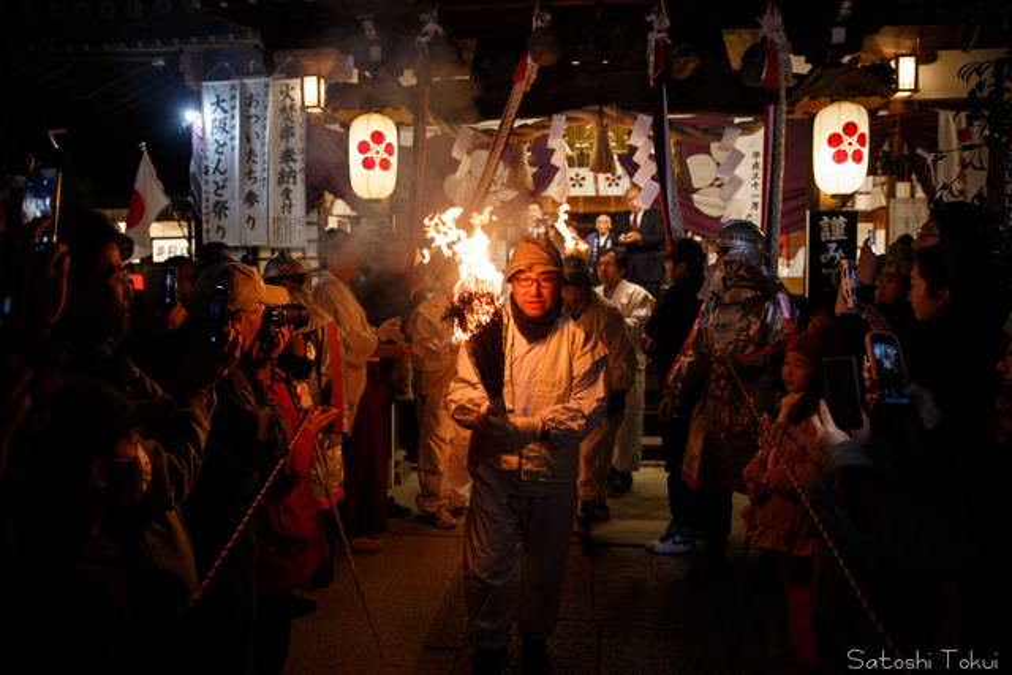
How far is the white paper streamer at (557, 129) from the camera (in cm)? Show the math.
Edge pixels: (559, 114), (553, 148)
Real size ≈ 41.9 cm
Size in the image = √((559 − 553)² + (148 − 114)²) = 35 px
Focal length ≈ 640 px
Depth = focal length × real size ÷ size in the image = 640 × 41.9 ÷ 35 = 766.2 cm
